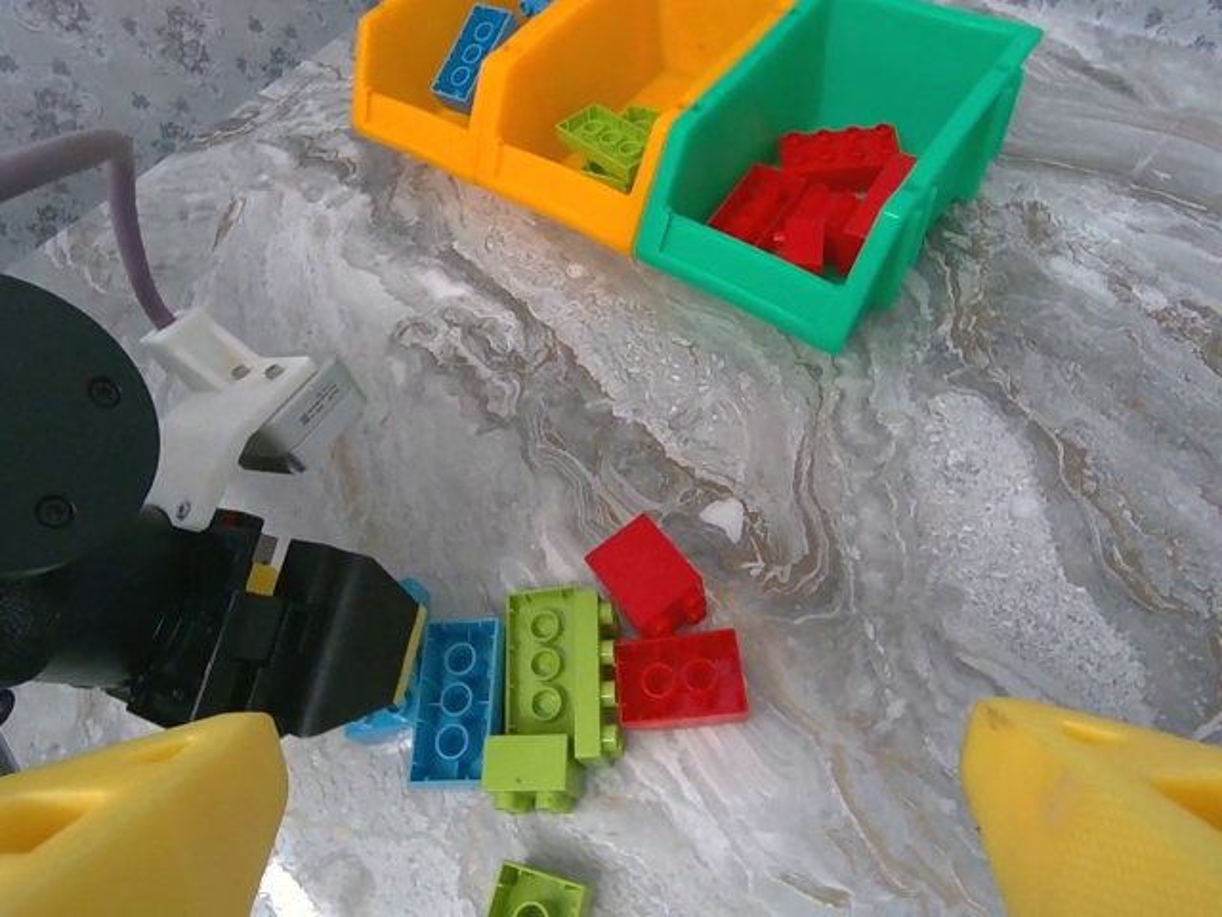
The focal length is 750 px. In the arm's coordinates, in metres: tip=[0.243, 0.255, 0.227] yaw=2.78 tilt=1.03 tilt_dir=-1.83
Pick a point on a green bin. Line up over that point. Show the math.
Green bin: at (764, 268)
Where the gripper would land: (719, 872)
Gap right in the image ≈ 0.046 m
Gap up in the image ≈ 0.244 m
Image right, in the arm's axes = (cos(yaw), sin(yaw)) = (cos(2.78), sin(2.78)) = (-0.935, 0.354)
Image up, in the arm's axes = (-sin(yaw), cos(yaw)) = (-0.354, -0.935)
Move = gap right × image right + gap up × image up = 0.046 × (-0.935, 0.354) + 0.244 × (-0.354, -0.935) = (-0.129, -0.212) m
Goal = tip + move = (0.243, 0.255) + (-0.129, -0.212) = (0.114, 0.043) m
Length of the move = √((-0.129)² + (-0.212)²) = 0.248 m
Lined up to begin with (within 0.02 m)? 0.248 ≥ 0.02, so no
